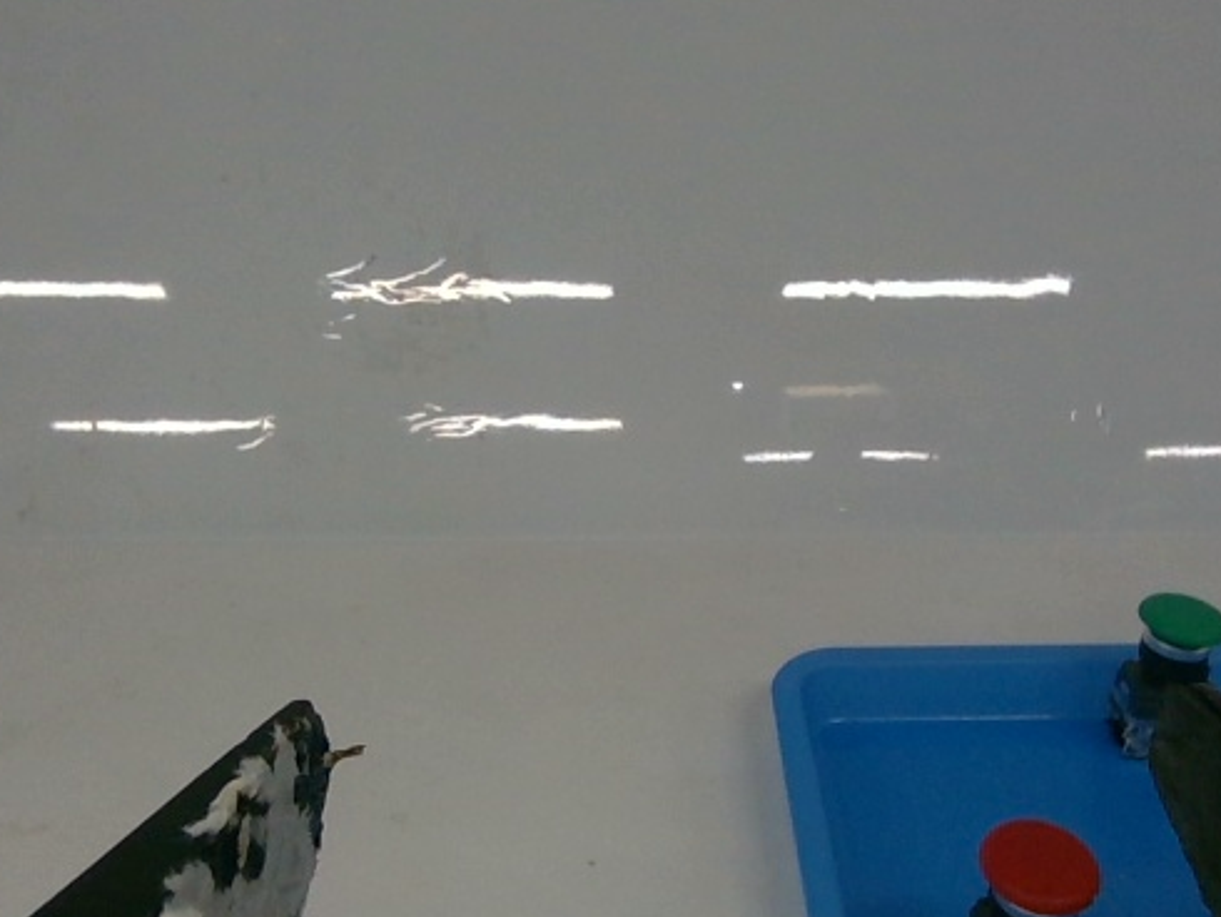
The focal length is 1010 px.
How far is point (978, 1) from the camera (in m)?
0.629
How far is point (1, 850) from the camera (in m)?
0.436
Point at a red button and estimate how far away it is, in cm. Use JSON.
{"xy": [1042, 868], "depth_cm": 32.7}
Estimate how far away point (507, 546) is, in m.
0.660
